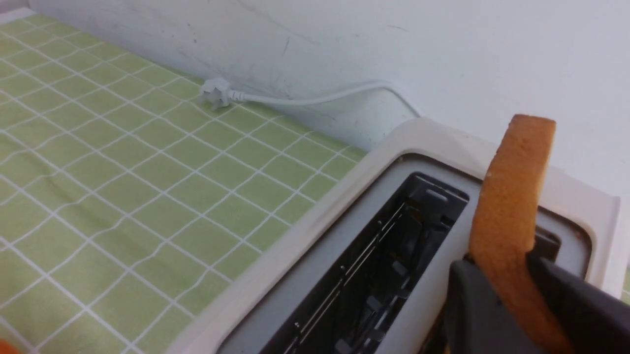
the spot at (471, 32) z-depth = 36.2 cm
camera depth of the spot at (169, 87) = 57.6 cm
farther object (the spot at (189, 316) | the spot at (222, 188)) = the spot at (222, 188)
